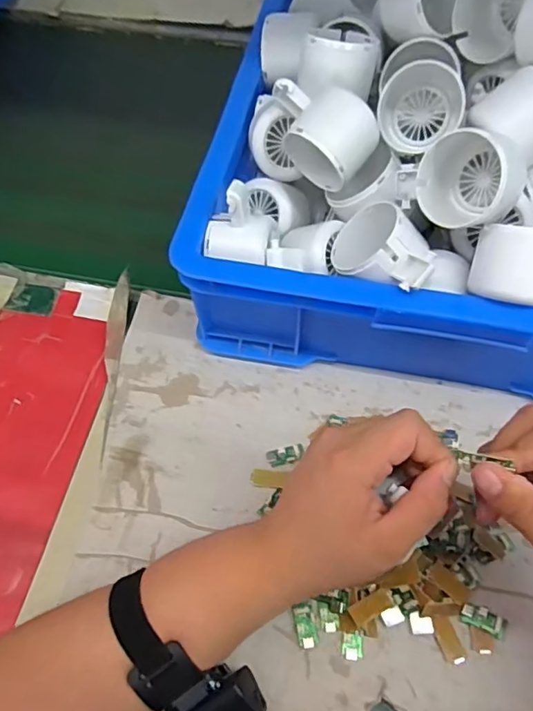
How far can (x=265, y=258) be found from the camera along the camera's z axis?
1.367ft

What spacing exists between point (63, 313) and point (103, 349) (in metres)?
0.06

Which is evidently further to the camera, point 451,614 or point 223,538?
point 451,614

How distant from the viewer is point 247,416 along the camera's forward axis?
0.47 metres

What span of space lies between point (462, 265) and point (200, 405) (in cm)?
23.8

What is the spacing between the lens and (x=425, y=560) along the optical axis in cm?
39.2

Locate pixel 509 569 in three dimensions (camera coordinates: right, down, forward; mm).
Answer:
(181, 160, 394)

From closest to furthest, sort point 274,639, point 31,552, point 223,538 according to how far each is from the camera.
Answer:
point 223,538, point 274,639, point 31,552

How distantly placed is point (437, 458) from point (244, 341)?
0.752 ft

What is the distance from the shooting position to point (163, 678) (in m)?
0.30

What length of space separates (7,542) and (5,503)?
0.03 m

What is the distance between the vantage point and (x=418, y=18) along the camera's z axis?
0.43m

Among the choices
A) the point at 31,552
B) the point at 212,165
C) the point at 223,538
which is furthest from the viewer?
the point at 212,165

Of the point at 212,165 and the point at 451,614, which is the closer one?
the point at 451,614

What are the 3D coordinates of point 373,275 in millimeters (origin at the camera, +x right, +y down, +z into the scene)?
(75, -55, 397)

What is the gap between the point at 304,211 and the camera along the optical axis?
48.8 centimetres

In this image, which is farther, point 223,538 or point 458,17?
point 458,17

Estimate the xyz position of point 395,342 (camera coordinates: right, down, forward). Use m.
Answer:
(0.113, -0.010, 0.487)

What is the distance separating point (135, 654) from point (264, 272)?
27.2 cm

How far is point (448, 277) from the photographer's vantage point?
40.8 centimetres

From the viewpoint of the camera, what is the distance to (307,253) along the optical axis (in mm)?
420

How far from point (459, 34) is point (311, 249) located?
19.5cm

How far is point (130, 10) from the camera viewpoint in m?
0.78
